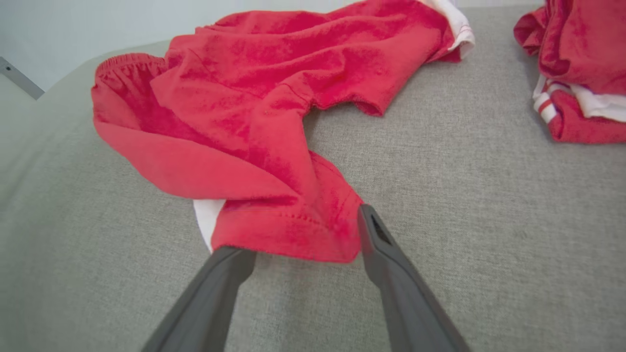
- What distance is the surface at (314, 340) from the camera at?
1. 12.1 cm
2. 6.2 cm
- 1.
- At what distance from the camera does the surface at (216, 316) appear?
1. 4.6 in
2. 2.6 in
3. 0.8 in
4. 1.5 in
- 2.
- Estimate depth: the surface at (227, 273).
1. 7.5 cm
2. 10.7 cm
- 1.
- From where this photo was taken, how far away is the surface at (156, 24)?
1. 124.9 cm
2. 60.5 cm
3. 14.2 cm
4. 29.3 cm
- 2.
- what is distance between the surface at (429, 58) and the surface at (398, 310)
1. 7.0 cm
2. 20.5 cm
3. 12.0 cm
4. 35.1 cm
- 2.
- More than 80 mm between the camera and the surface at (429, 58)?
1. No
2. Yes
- 2.
